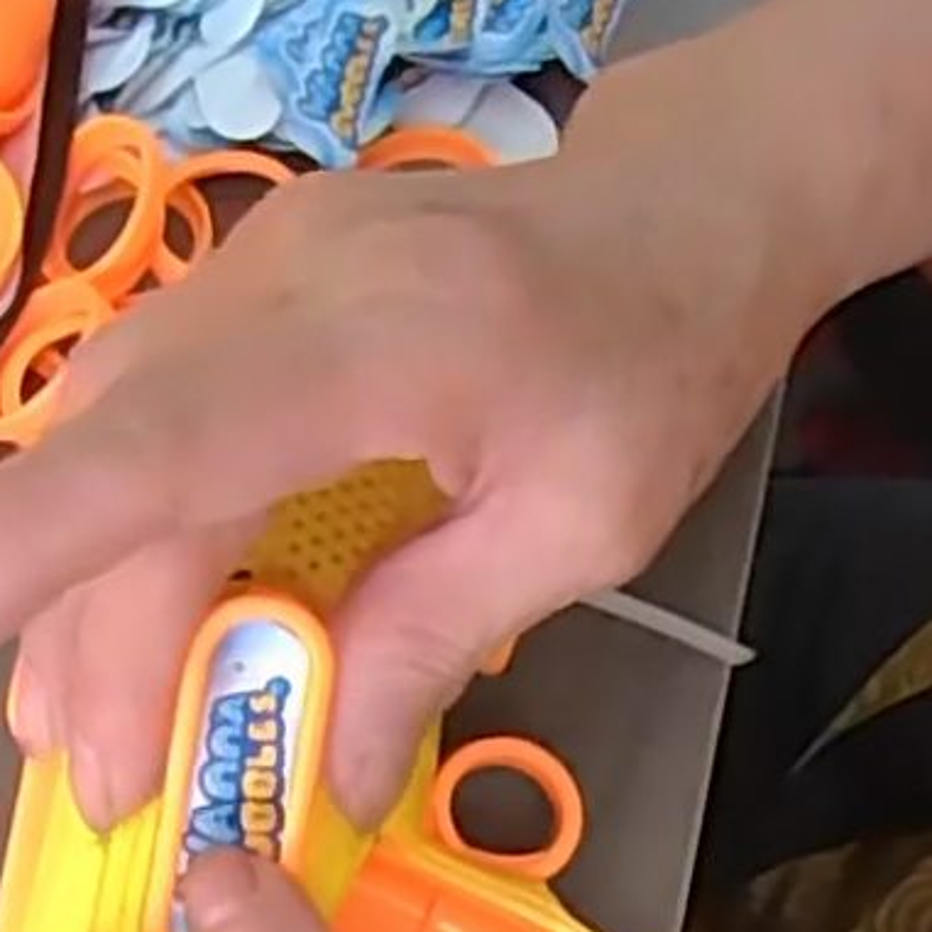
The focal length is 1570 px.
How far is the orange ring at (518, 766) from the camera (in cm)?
24.7
